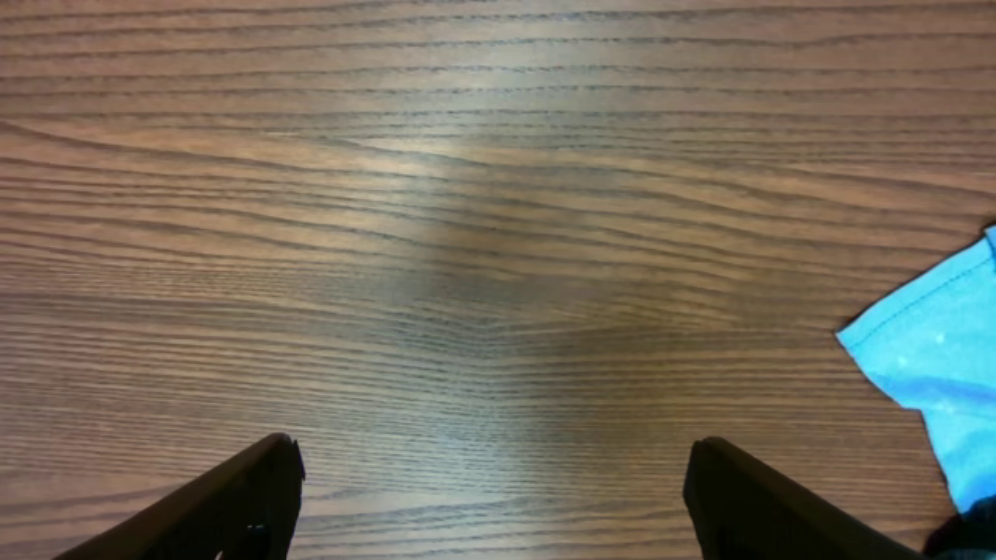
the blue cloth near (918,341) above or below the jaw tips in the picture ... above
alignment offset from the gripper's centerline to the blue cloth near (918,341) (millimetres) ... right by 188 and down by 47
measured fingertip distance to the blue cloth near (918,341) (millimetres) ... 228
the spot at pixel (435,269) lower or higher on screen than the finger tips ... higher
